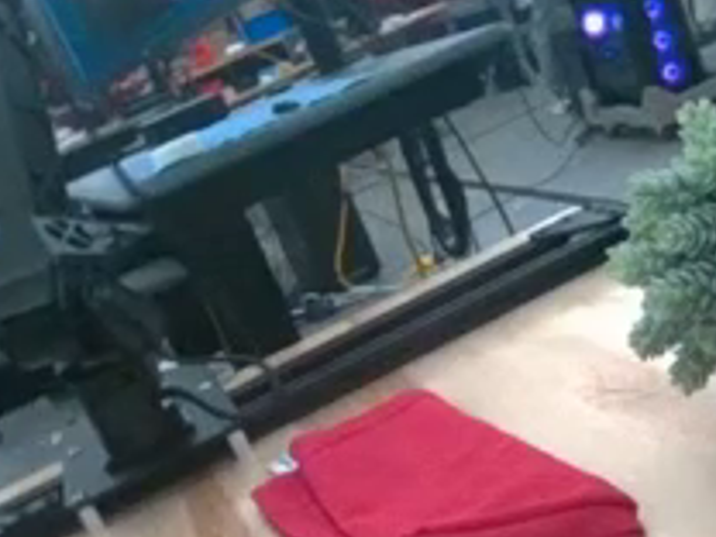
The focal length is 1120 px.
camera-to-spot at (690,376) distance - 46 cm.
more distant: the spot at (153,187) or the spot at (411,339) - The spot at (153,187).
direct distance the spot at (153,187)–the spot at (160,246) - 6 cm.
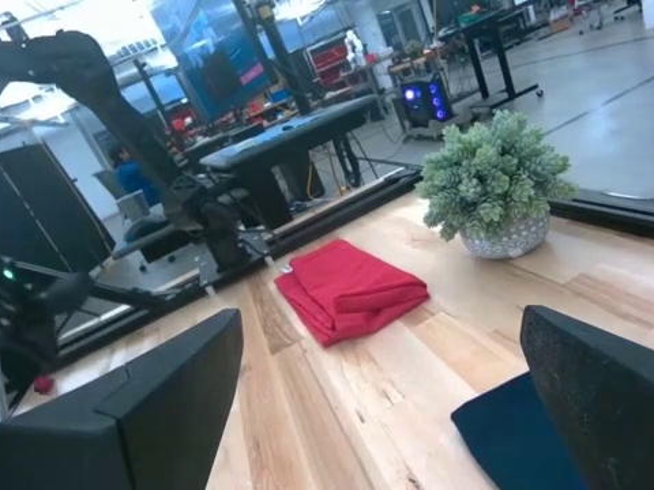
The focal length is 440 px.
camera-to-spot at (210,40) distance - 115 cm.
more distant: the spot at (459,428) or the spot at (432,94) - The spot at (432,94).
direct distance the spot at (210,40)–the spot at (459,428) - 115 cm.
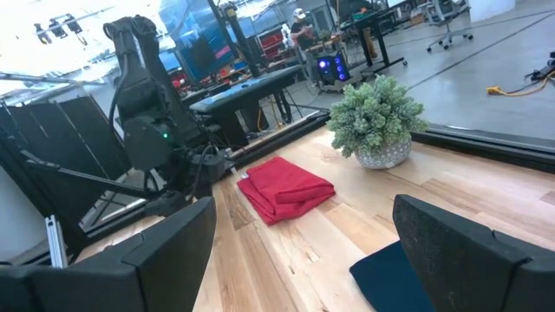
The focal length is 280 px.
camera-to-spot at (231,45) distance - 100 cm.
more distant: the spot at (140,23) or the spot at (495,107) - The spot at (495,107).
direct distance the spot at (495,107)–the spot at (264,205) - 249 cm.
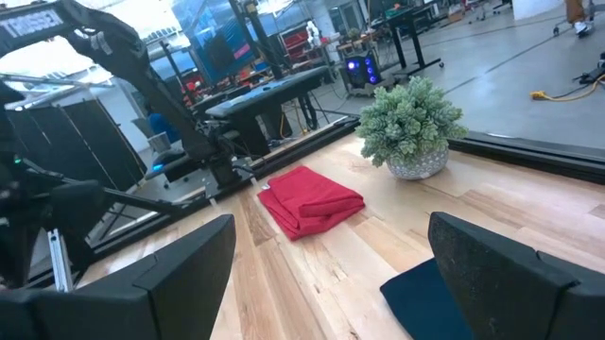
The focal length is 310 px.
camera-to-spot at (85,96) distance - 408 cm.
more distant: the spot at (180,110) or the spot at (299,77) - The spot at (299,77).
direct distance the spot at (65,130)–the spot at (376,272) - 444 cm.
